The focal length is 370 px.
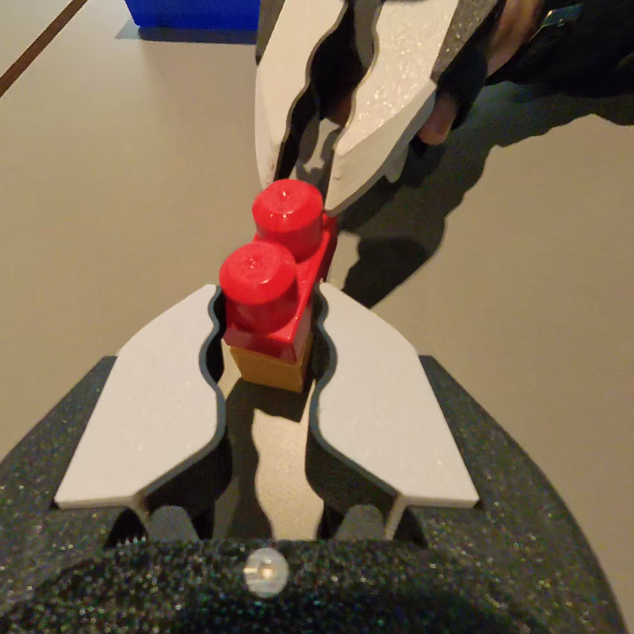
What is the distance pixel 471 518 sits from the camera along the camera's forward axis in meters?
0.064

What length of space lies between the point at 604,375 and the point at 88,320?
266mm

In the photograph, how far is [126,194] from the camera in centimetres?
24.8

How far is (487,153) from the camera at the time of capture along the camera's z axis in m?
0.264

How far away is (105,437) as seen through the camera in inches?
2.65

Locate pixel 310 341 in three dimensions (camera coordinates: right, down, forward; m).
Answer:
(-0.004, 0.012, 0.173)

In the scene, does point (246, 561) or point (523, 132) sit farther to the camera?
point (523, 132)

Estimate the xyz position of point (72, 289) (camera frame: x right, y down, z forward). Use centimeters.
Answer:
(-15.1, -1.7, 20.9)

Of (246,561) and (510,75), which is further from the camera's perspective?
(510,75)

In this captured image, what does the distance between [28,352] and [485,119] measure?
335 millimetres

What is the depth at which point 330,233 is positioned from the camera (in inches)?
6.08

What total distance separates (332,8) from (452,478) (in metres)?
0.170

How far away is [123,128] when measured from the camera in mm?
282

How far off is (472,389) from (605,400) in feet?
0.185

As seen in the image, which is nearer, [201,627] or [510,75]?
[201,627]

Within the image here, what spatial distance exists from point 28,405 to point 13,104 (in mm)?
293

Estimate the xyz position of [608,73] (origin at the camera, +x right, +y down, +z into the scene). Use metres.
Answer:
(0.191, -0.162, 0.277)

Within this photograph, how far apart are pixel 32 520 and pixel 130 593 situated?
2.3 cm

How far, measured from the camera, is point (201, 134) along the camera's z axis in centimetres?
27.8

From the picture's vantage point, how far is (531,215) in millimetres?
238

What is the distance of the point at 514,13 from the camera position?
0.650ft
